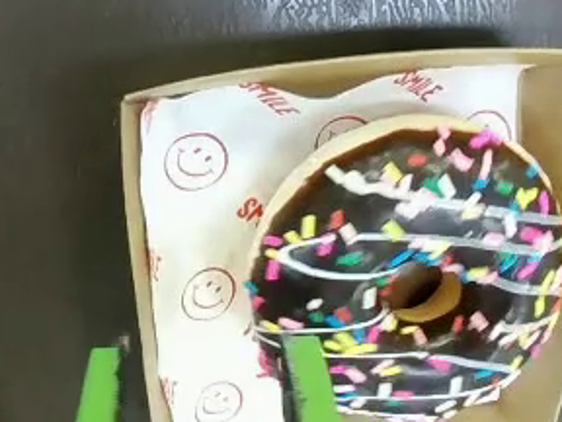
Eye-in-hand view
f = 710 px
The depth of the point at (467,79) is 20.4 centimetres.
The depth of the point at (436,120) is 18.7 centimetres.
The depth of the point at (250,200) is 20.2 centimetres.
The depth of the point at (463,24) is 20.5 centimetres.
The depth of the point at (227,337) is 21.5 centimetres.
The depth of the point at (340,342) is 19.0 centimetres.
